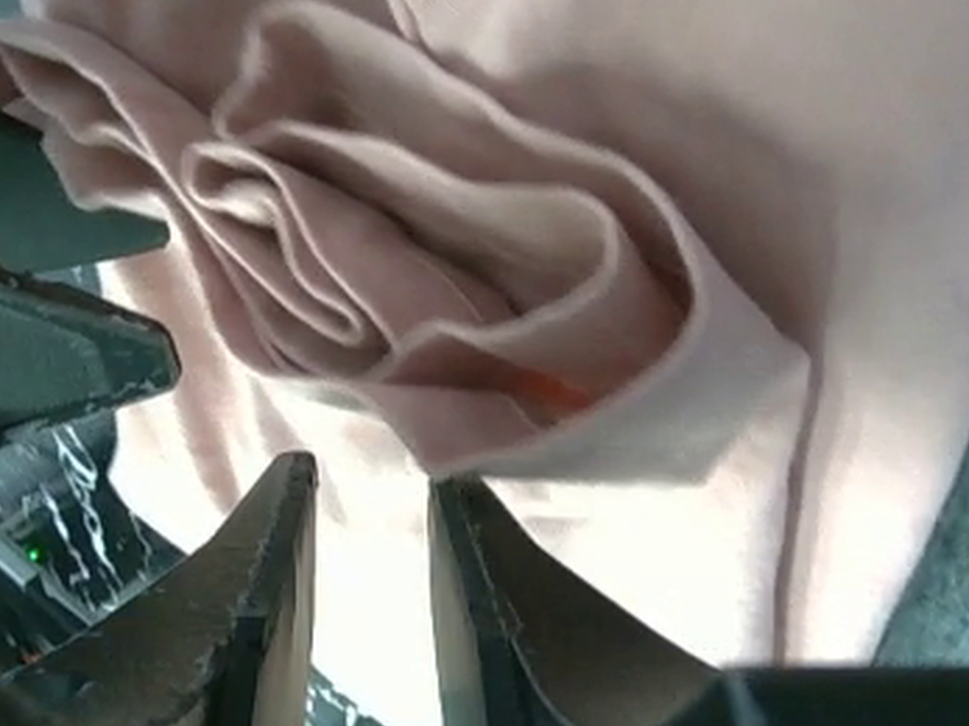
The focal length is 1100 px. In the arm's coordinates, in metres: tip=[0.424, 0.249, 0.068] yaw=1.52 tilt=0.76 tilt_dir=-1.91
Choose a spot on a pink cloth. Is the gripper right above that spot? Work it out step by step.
Pink cloth: at (579, 40)
Spot straight below the gripper: (429, 427)
Offset right in the image: about 0.004 m
Offset up in the image: about 0.052 m
Image right, in the arm's axes = (cos(yaw), sin(yaw)) = (cos(1.52), sin(1.52)) = (0.051, 0.999)
Image up, in the arm's axes = (-sin(yaw), cos(yaw)) = (-0.999, 0.051)
Move = offset right * image right + offset up * image up = 0.004 * (0.051, 0.999) + 0.052 * (-0.999, 0.051) = (-0.052, 0.007) m
Target = tip + move = (0.424, 0.249) + (-0.052, 0.007) = (0.372, 0.256) m
Distance to move = sqrt((-0.052)^2 + 0.007^2) = 0.052 m
Lined up (within 0.02 m)? 0.052 >= 0.02, so no
